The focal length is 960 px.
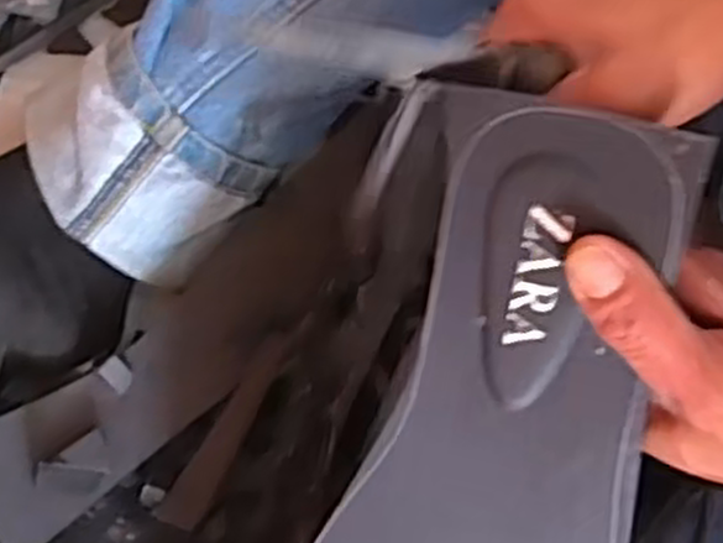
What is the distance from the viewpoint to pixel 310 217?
1.552 feet

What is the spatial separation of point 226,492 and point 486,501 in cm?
16.0

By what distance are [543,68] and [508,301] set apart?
0.078m

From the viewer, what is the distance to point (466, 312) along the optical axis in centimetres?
31.2

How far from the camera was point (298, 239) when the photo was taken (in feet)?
1.547

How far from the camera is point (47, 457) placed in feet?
1.379

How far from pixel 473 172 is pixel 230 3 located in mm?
177

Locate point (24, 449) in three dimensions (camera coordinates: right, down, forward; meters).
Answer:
(-0.147, 0.076, 0.422)

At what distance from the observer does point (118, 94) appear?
0.433 m

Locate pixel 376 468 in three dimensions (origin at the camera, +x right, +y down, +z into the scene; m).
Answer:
(0.005, 0.064, 0.325)

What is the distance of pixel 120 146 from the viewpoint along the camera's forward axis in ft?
1.420

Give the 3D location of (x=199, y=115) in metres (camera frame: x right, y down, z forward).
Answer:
(-0.074, -0.071, 0.430)

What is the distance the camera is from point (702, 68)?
1.008 ft

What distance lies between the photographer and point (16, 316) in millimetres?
432

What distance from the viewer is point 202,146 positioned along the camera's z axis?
435mm
